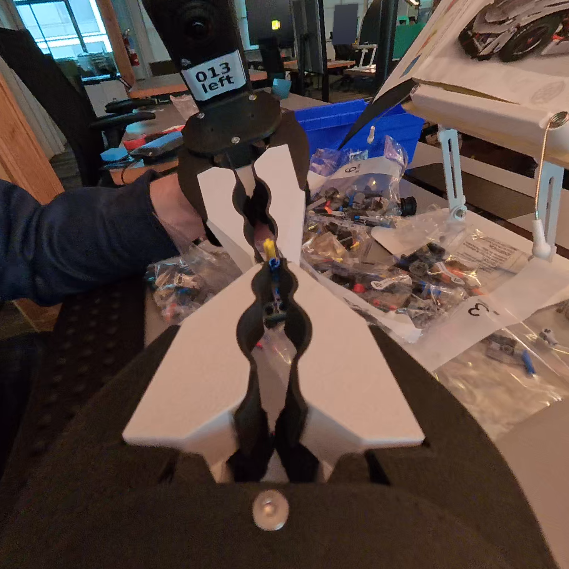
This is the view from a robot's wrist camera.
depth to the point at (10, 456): 22cm
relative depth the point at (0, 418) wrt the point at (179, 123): -82cm
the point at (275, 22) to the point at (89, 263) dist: 599cm
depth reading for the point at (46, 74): 124cm
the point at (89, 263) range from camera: 36cm
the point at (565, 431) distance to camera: 23cm
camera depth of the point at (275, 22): 487cm
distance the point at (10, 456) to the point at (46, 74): 159cm
